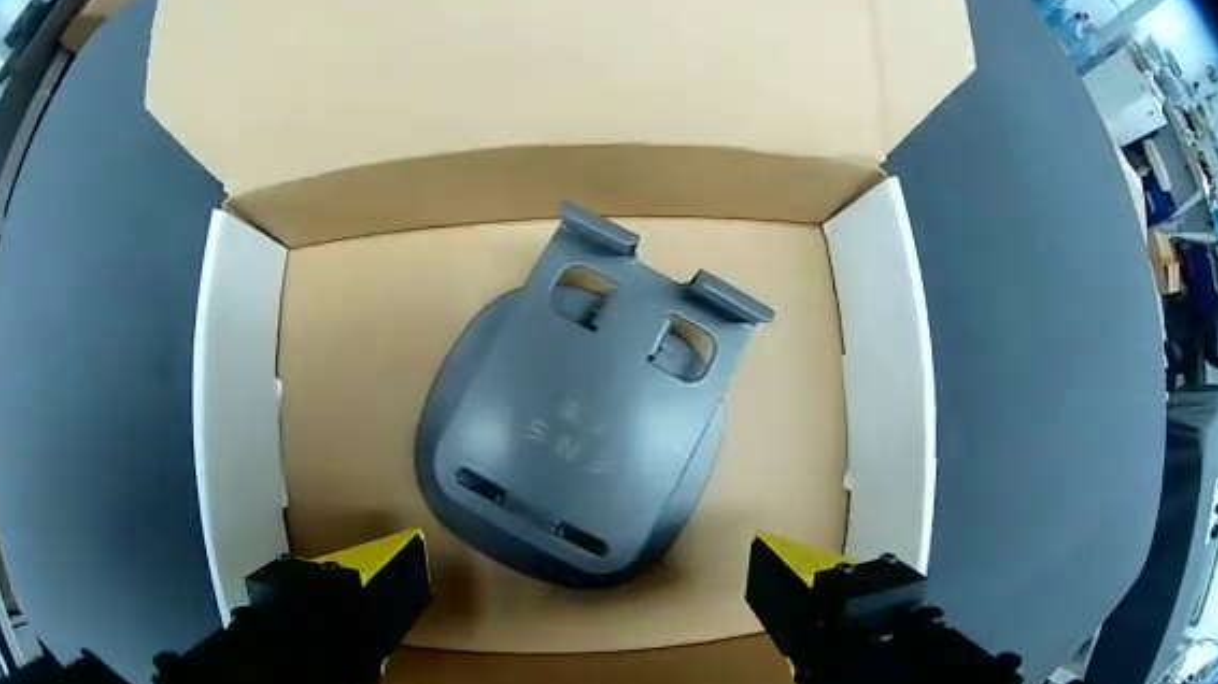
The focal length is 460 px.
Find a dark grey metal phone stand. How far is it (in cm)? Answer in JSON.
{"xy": [571, 414], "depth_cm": 11.0}
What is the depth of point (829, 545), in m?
0.125
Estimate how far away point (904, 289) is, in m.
0.094
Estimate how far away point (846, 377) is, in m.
0.127
